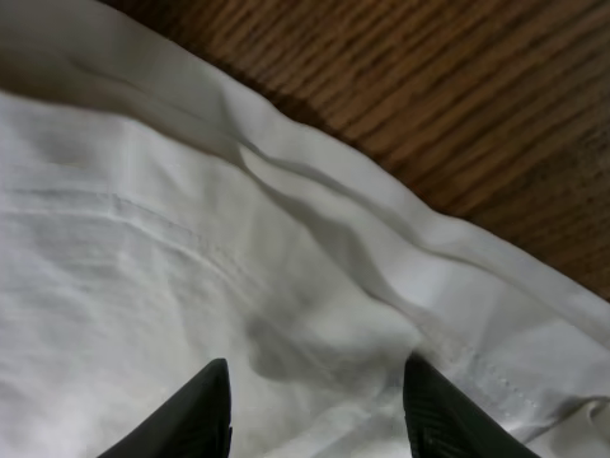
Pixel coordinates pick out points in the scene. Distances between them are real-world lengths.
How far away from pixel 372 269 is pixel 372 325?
0.015m

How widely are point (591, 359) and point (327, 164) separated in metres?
0.071

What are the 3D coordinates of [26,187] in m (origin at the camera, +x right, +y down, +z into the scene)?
(-0.068, -0.010, 0.103)

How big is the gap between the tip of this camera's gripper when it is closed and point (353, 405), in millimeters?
21

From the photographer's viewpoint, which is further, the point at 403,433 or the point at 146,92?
the point at 403,433

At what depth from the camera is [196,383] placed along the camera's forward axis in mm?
78

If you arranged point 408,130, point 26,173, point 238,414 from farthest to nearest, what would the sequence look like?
1. point 238,414
2. point 26,173
3. point 408,130

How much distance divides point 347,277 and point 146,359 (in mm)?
69

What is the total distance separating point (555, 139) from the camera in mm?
70

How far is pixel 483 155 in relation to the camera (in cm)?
7.4

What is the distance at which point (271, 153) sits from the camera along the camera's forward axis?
0.084m

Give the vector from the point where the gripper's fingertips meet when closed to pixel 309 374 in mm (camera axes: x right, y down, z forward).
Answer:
(-4, 4, 14)

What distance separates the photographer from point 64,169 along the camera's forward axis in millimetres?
99

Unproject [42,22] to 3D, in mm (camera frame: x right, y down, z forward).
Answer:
(-52, -41, 84)

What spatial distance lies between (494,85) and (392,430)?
3.54 inches

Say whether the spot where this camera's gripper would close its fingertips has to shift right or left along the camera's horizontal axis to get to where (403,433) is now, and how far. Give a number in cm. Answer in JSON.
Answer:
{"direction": "right", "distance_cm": 2.2}

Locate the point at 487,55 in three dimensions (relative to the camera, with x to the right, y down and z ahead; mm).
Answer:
(31, -29, 67)

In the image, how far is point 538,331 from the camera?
0.282 ft

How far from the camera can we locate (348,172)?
0.081 meters

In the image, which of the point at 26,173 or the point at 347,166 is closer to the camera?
the point at 347,166

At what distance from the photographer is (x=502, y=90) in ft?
0.225

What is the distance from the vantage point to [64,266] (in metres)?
0.114

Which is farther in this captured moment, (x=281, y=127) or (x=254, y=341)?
(x=254, y=341)

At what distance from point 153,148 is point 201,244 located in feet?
0.079

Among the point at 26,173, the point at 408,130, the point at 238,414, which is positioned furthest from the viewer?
the point at 238,414

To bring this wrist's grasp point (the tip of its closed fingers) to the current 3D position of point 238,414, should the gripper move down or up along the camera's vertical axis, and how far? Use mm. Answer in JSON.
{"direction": "down", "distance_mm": 20}

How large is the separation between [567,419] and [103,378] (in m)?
0.132
